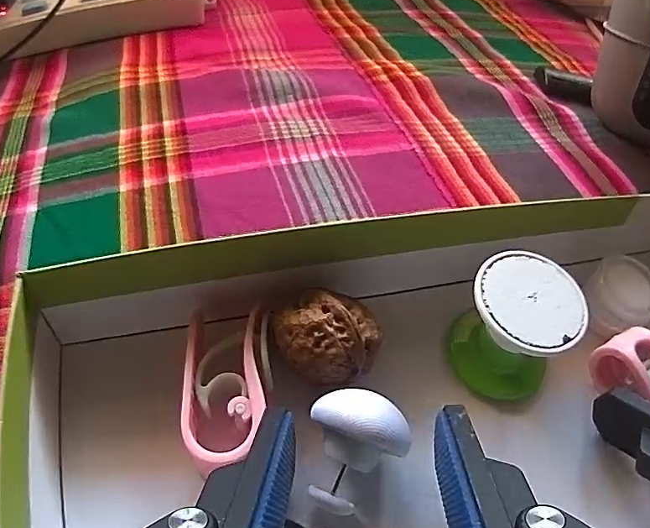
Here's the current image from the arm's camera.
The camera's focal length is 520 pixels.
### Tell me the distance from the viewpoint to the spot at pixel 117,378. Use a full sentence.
In this image, the depth of the spot at pixel 117,378 is roughly 14.1 centimetres.

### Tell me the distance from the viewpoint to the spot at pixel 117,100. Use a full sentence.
In this image, the depth of the spot at pixel 117,100 is roughly 23.4 centimetres.

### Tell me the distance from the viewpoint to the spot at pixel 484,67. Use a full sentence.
In this image, the depth of the spot at pixel 484,67 is roughly 28.7 centimetres.

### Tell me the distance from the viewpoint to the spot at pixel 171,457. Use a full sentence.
In this image, the depth of the spot at pixel 171,457 is roughly 12.8 centimetres.

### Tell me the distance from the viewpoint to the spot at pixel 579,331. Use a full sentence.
In this image, the depth of the spot at pixel 579,331 is roughly 12.5 centimetres.

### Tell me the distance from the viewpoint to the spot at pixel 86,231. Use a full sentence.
In this image, the depth of the spot at pixel 86,231 is roughly 17.8 centimetres.

